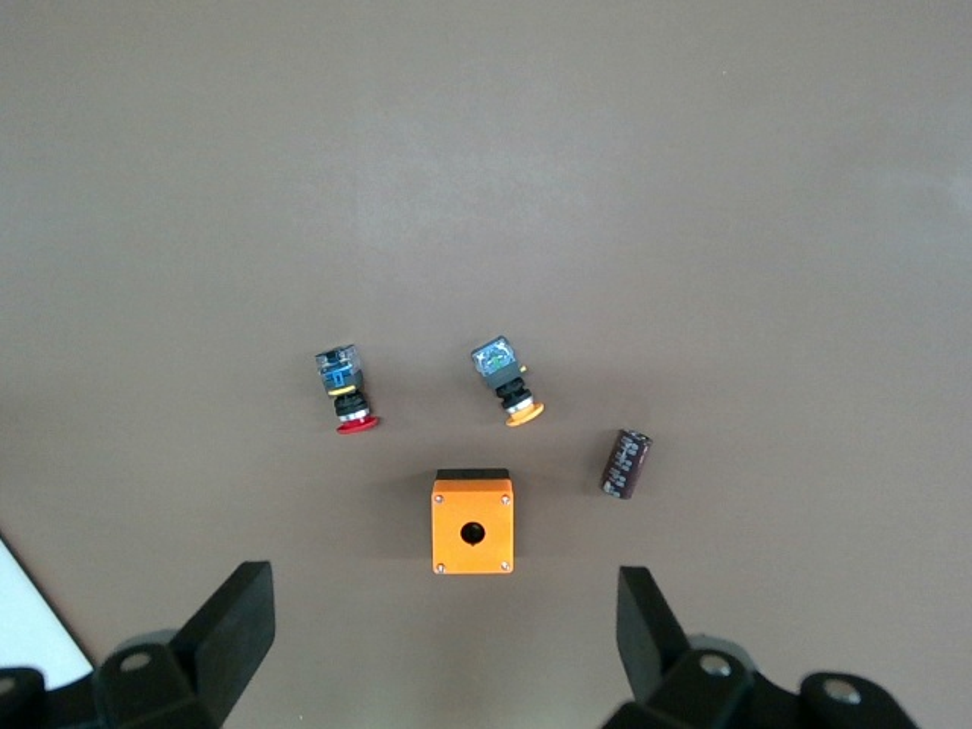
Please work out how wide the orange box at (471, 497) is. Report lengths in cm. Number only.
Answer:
7.2
